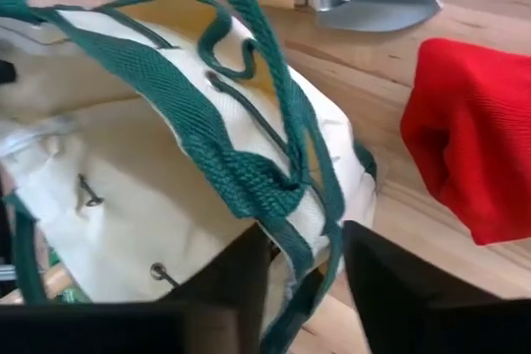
Query: Measure the sideways offset of the bag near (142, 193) from the jaws.
Result: The arm's lateral step to align the jaws with the bag is 10.3 cm to the left.
Query: In gripper-forward terms, how far away is the bag from the tips?
Result: Looking down the gripper's axis, the fingertips are behind the bag by 9.6 cm.
